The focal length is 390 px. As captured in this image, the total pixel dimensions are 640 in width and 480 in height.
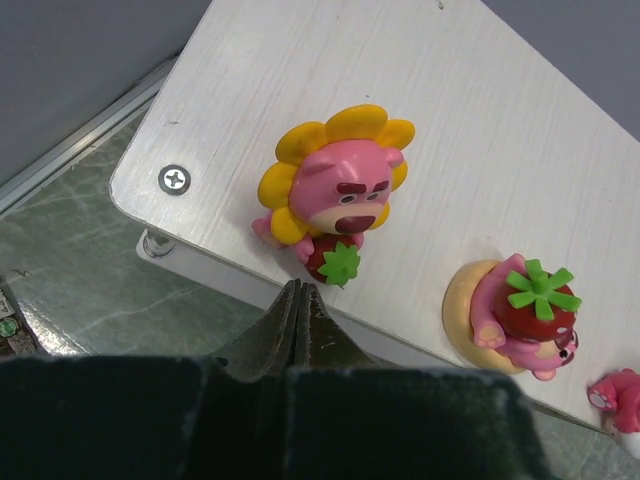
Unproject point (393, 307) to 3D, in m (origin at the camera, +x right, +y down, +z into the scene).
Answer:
(0.035, 0.031, 0.185)

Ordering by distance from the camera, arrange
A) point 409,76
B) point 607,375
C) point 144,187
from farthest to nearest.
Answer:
point 607,375 → point 409,76 → point 144,187

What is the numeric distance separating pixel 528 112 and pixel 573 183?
0.180ft

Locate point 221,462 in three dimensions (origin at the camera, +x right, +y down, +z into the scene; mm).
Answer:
(-11, 24, 43)

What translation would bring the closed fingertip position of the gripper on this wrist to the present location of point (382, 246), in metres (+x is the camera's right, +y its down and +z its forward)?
(0.036, -0.016, 0.036)

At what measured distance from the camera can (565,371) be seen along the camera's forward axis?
0.751 ft

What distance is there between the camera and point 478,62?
22.2 cm

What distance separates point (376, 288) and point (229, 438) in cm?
14.2

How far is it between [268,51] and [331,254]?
9.7 centimetres

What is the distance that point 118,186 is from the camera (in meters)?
0.143

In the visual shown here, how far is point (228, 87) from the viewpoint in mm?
162

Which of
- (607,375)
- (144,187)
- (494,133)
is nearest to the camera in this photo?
(144,187)

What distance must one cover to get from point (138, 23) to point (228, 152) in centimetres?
32.2

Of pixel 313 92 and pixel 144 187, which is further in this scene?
pixel 313 92

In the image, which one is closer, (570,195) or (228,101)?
(228,101)

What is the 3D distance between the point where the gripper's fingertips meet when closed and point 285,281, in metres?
0.018

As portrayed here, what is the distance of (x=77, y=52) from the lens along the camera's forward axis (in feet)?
1.144

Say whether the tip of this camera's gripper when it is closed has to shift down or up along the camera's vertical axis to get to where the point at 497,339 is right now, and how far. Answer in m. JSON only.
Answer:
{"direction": "down", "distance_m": 0.025}

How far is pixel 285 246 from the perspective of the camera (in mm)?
157

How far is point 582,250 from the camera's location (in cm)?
24.4

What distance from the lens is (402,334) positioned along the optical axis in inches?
7.31

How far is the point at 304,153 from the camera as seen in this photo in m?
0.120

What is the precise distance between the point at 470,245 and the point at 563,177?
0.091 m

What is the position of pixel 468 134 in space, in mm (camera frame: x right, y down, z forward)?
(82, -59, 214)

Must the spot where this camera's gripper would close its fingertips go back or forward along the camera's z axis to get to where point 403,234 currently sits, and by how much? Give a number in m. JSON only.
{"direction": "forward", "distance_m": 0.042}

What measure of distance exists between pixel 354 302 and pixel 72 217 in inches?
15.61

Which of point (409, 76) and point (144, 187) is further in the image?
point (409, 76)
